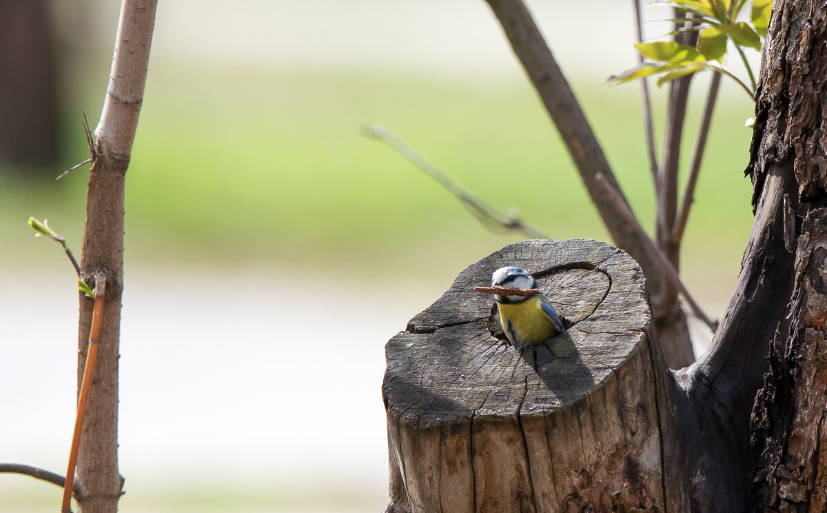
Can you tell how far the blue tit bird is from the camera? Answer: 96.0 cm
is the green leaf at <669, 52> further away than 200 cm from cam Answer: No
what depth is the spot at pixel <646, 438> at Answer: 84.8 cm
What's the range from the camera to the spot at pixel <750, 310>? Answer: 90.5 cm
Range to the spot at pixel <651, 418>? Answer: 85.2 cm
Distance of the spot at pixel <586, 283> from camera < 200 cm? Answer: Yes
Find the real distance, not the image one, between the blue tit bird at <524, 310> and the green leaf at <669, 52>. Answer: 26.1 cm
